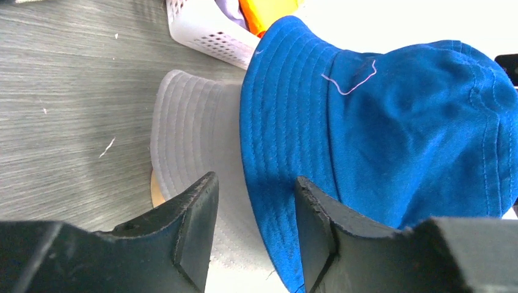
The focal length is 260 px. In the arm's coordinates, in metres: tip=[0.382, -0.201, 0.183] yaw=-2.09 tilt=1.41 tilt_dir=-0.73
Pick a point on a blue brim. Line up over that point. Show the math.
Blue brim: pixel (275, 140)
Where the gripper would land: (251, 180)
Error right in the image ≈ 0.005 m
Error up in the image ≈ 0.024 m
Image right, in the arm's axes = (cos(yaw), sin(yaw)) = (cos(-2.09), sin(-2.09)) = (-0.496, -0.868)
Image up, in the arm's axes = (-sin(yaw), cos(yaw)) = (0.868, -0.496)
Move = error right × image right + error up × image up = 0.005 × (-0.496, -0.868) + 0.024 × (0.868, -0.496) = (0.018, -0.016) m
New position = tip + move = (0.382, -0.201) + (0.018, -0.016) = (0.400, -0.217) m
Distance to move = √(0.018² + (-0.016)²) = 0.024 m
Lined up to begin with (within 0.02 m)? 0.024 ≥ 0.02, so no
